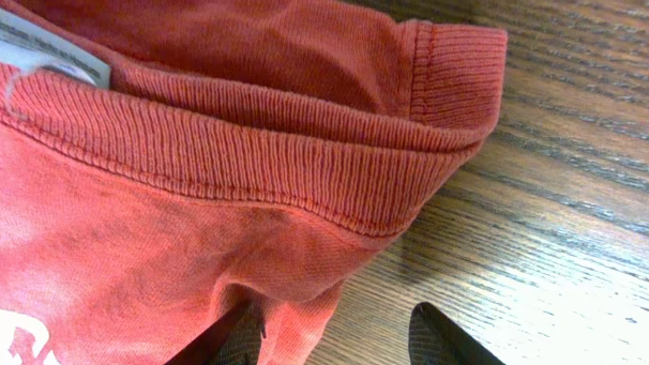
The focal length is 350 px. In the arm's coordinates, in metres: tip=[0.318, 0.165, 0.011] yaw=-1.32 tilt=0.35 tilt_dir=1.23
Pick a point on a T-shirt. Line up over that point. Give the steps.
T-shirt: at (207, 185)
Going straight down, the gripper lands at: (354, 281)
Error right in the picture ≈ -0.034 m
Error up in the picture ≈ 0.036 m
Picture right, in the arm's axes = (cos(yaw), sin(yaw)) = (cos(-1.32), sin(-1.32)) = (0.248, -0.969)
Picture up, in the arm's axes = (-sin(yaw), cos(yaw)) = (0.969, 0.248)
Move = error right × picture right + error up × picture up = -0.034 × (0.248, -0.969) + 0.036 × (0.969, 0.248) = (0.026, 0.042) m
New position = tip + move = (0.318, 0.165) + (0.026, 0.042) = (0.344, 0.207) m
Length of the move = √(0.026² + 0.042²) = 0.049 m
Lined up before moving (within 0.02 m)? 0.049 ≥ 0.02, so no
